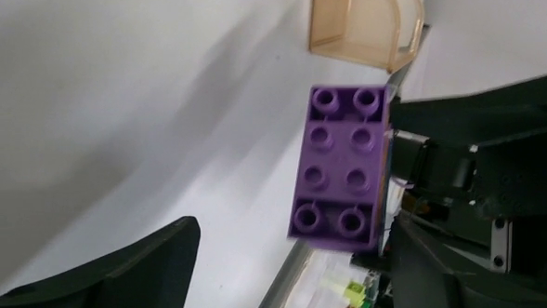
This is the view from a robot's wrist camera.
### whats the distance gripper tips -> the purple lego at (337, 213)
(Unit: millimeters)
26 mm.

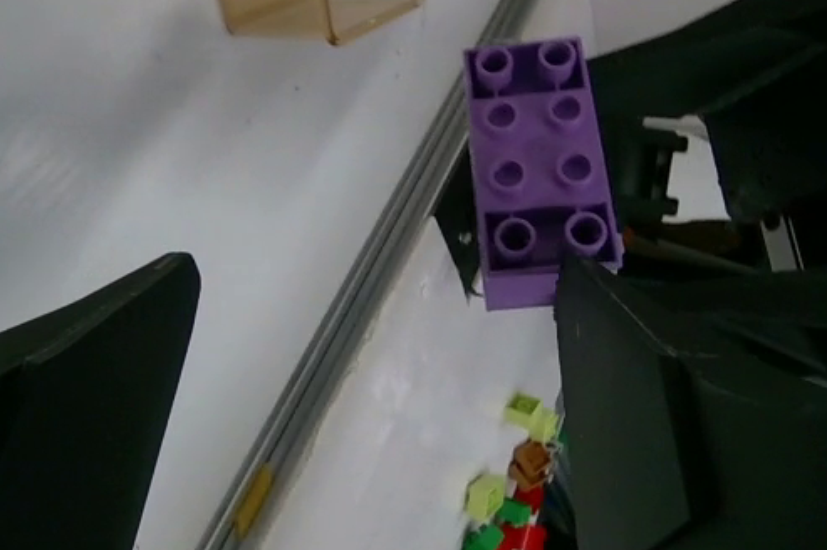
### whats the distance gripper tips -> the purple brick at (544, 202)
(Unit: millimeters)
47 mm.

